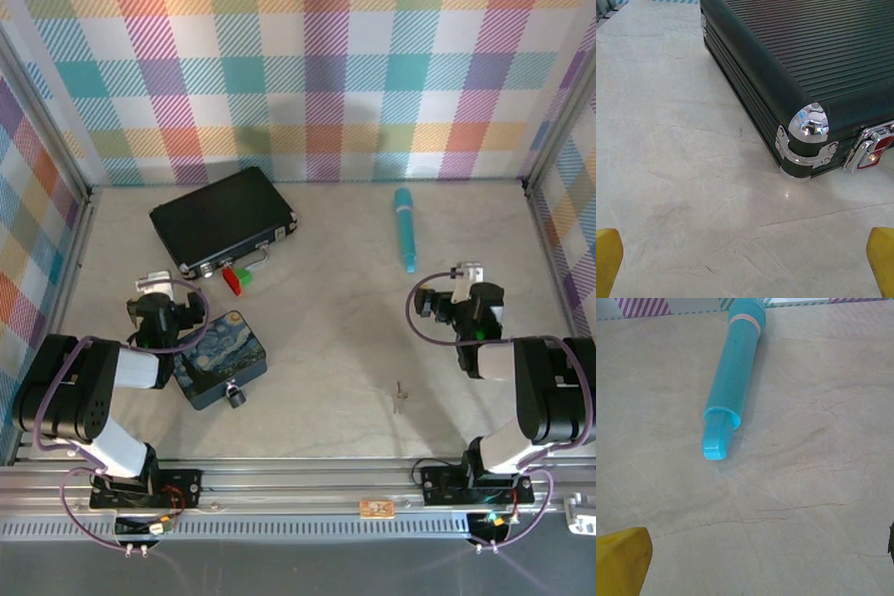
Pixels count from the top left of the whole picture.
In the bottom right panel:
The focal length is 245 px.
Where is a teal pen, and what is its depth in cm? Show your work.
Pixel: (734, 367)
Edges: (716, 373), (749, 381)
Span in pixels = sqrt((749 - 716)^2 + (381 - 373)^2) = 34 px
Real span ≈ 3.1 cm
Distance from the camera = focal length * real span / span in pixels = 245 * 3.1 / 34 = 22.3 cm
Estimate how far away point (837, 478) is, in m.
0.179
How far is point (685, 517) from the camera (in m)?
0.171
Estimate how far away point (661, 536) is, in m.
0.165
